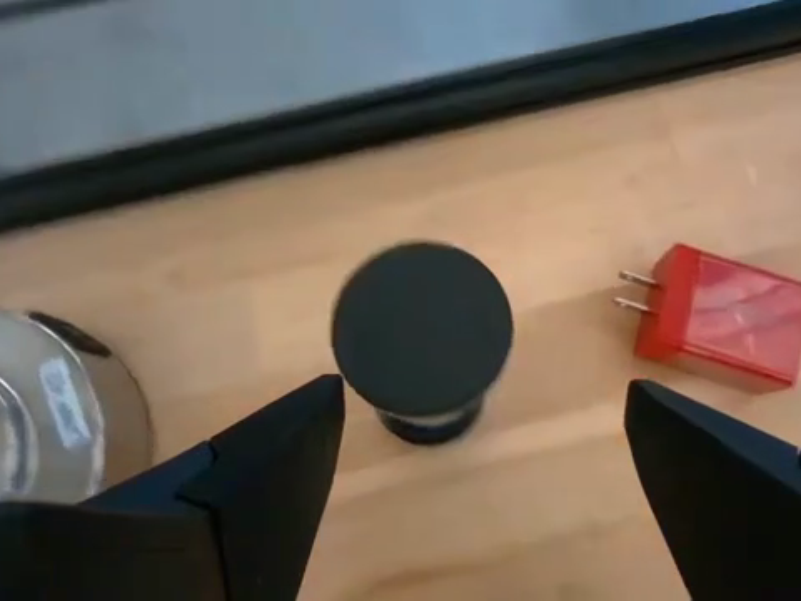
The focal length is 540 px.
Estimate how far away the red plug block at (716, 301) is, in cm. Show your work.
Actual span ~ 4.7 cm
Opposite edges: (696, 371), (729, 259)
Apparent span = sqrt((729 - 696)**2 + (371 - 259)**2) = 117 px
Depth = focal length * actual span / apparent span = 540 * 4.7 / 117 = 21.7 cm
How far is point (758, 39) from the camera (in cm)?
26.7
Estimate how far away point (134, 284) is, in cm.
24.2
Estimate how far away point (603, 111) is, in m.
0.27
